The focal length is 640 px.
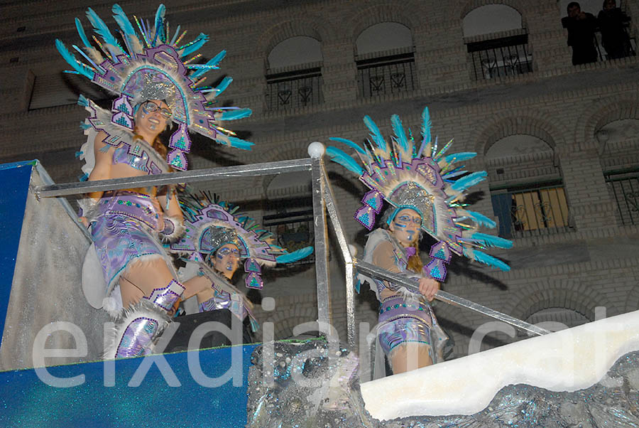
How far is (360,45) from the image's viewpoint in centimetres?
1405

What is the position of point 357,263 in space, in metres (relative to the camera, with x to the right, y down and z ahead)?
(0.17, 0.22, 2.90)

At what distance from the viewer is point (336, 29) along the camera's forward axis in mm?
12914

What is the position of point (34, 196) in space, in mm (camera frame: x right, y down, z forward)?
(-1312, -80, 2961)

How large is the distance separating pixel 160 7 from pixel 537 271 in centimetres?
741

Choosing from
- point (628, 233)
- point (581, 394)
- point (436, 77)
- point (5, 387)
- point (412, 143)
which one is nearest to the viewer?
point (581, 394)

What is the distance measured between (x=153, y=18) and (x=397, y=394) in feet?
43.8

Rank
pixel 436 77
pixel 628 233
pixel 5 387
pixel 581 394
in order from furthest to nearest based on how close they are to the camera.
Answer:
pixel 436 77 → pixel 628 233 → pixel 5 387 → pixel 581 394

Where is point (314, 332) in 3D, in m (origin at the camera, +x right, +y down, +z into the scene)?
(-0.08, 1.72, 9.36)

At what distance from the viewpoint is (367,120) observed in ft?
17.8

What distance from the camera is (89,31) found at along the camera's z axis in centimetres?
1448

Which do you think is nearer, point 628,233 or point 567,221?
point 628,233

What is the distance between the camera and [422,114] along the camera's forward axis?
1154 centimetres

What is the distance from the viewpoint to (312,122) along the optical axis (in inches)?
472

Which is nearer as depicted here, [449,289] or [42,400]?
[42,400]

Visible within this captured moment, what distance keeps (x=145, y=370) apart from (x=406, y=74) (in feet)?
40.3

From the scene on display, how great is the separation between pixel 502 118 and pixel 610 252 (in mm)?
2942

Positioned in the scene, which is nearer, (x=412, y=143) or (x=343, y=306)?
(x=412, y=143)

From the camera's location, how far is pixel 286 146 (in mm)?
11820

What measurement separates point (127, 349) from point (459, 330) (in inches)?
286

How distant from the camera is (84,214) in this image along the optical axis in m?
3.73

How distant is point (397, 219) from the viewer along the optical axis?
528 centimetres

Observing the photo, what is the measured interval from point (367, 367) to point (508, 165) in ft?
23.3
